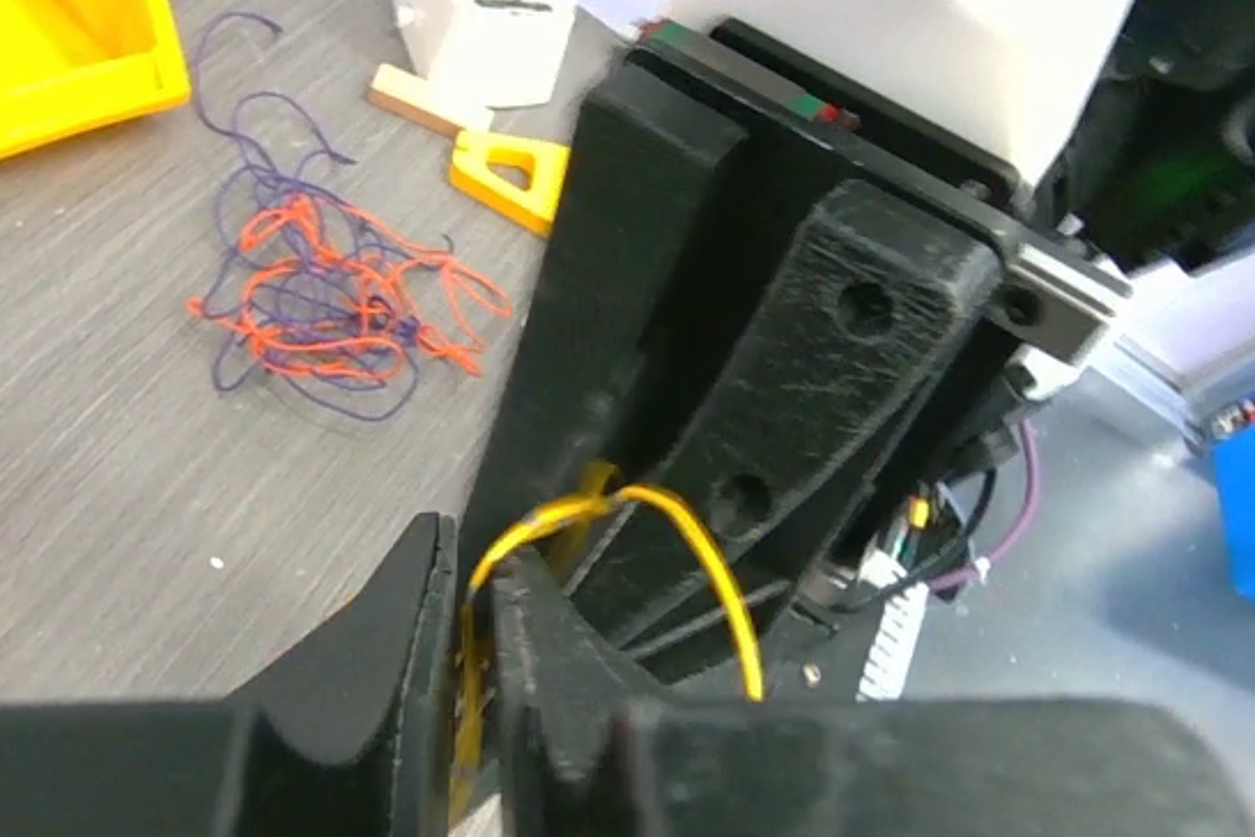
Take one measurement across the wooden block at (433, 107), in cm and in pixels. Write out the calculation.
Physical span ~ 7.5 cm
Edge pixels: (372, 79), (483, 130)
Span in the image = sqrt((483 - 372)**2 + (130 - 79)**2) = 122 px
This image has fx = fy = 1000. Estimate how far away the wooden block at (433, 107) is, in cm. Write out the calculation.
Depth = focal length * physical span / span in the image = 1000 * 7.5 / 122 = 61.5 cm
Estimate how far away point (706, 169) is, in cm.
12.7
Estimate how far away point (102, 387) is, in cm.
46.9
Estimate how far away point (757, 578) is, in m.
0.17
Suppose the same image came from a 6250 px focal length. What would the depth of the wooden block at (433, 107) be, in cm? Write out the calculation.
Depth = focal length * physical span / span in the image = 6250 * 7.5 / 122 = 384.2 cm
